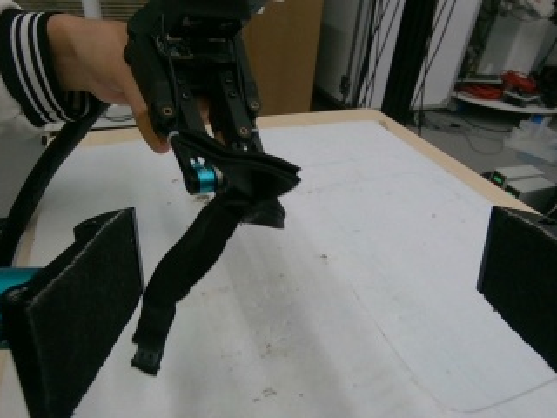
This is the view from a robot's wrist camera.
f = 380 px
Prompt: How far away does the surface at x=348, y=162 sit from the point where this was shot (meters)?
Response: 0.531 meters.

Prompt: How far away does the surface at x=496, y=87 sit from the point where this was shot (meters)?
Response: 2.587 meters.

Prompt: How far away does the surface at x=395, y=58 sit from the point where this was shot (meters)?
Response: 1.354 meters.

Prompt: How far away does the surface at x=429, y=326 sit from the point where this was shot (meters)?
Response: 0.304 meters.

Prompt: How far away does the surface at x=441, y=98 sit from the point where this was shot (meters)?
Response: 2.413 meters.

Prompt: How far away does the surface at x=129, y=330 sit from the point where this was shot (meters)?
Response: 0.278 meters.

